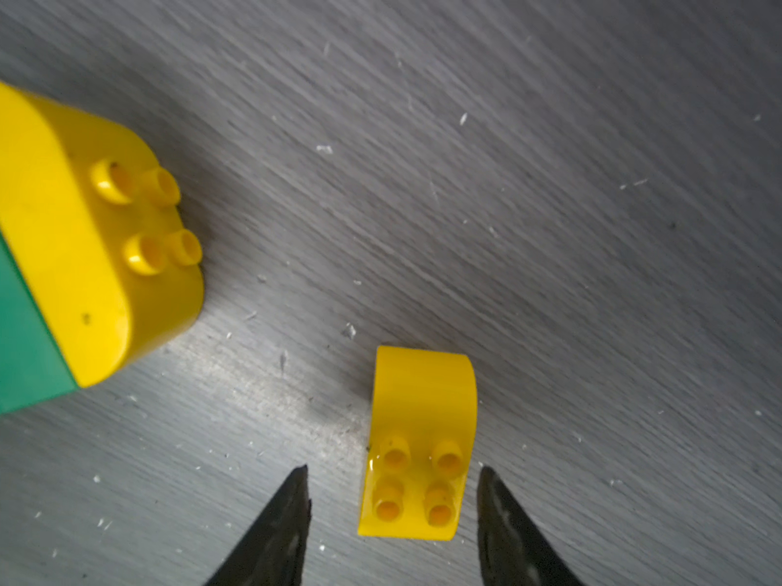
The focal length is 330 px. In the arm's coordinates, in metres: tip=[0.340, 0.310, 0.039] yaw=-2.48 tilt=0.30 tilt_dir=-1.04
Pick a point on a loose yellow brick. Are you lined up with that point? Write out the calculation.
Loose yellow brick: at (418, 401)
Going straight down, the gripper lands at: (401, 482)
Error right in the picture ≈ 0.005 m
Error up in the picture ≈ 0.021 m
Picture right, in the arm's axes = (cos(yaw), sin(yaw)) = (cos(-2.48), sin(-2.48)) = (-0.789, -0.614)
Picture up, in the arm's axes = (-sin(yaw), cos(yaw)) = (0.614, -0.789)
Move = error right × picture right + error up × picture up = 0.005 × (-0.789, -0.614) + 0.021 × (0.614, -0.789) = (0.009, -0.020) m
New position = tip + move = (0.340, 0.310) + (0.009, -0.020) = (0.349, 0.290) m
Length of the move = √(0.009² + (-0.020)²) = 0.022 m
Lined up (within 0.02 m)? 0.022 ≥ 0.02, so no
